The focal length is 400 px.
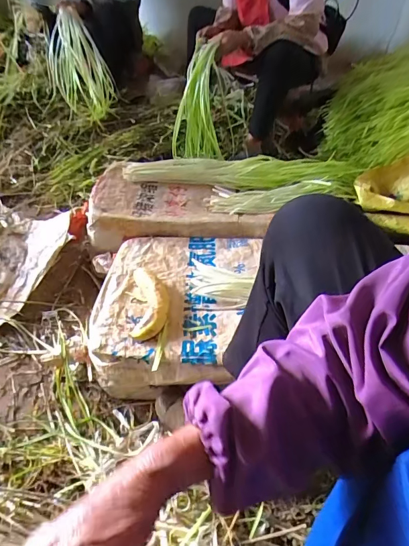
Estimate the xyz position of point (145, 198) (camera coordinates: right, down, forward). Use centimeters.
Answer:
(-15.9, -19.9, 106.3)

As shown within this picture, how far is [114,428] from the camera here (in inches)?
27.75

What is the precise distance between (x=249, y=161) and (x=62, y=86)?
1.252 meters

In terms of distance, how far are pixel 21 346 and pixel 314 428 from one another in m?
0.750

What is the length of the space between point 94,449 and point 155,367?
16.4 cm

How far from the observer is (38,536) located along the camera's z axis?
24.3 cm

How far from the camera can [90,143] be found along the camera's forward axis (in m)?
1.609

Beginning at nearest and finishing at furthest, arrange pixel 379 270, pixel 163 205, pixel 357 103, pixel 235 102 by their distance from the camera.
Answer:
pixel 379 270 → pixel 163 205 → pixel 357 103 → pixel 235 102

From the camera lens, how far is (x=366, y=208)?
3.305ft

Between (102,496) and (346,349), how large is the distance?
0.675 ft

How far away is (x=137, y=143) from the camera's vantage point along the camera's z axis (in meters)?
1.539

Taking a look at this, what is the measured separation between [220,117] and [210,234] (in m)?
0.815

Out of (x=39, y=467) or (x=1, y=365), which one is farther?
(x=1, y=365)

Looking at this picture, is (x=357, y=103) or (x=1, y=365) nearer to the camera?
(x=1, y=365)

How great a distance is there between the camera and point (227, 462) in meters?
0.268

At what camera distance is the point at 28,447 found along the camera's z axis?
667 millimetres

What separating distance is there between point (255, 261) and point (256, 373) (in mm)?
568

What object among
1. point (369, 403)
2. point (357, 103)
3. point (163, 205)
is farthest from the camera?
point (357, 103)

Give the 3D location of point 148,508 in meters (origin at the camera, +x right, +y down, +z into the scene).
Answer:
(-0.035, 0.148, 0.249)

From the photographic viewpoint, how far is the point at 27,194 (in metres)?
1.426

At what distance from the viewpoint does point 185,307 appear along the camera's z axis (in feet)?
2.583

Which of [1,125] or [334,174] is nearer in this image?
[334,174]

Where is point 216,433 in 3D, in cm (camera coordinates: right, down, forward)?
(0.8, 11.2, 27.6)
